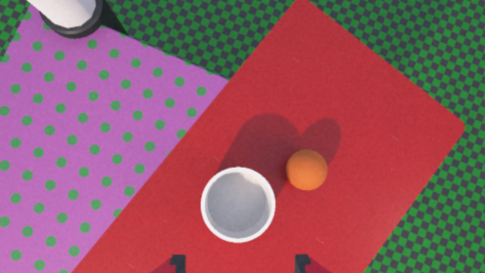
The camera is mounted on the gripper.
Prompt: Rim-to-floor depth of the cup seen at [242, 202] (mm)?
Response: about 59 millimeters

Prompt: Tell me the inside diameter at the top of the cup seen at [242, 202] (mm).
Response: about 85 millimeters

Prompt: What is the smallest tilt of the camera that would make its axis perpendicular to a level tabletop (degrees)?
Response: about 7 deg

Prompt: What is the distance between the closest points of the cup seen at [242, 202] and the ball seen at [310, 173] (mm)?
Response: about 32 millimeters

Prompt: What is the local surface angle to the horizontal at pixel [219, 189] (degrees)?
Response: about 1 deg

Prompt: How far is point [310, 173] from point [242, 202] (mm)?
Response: about 108 millimeters

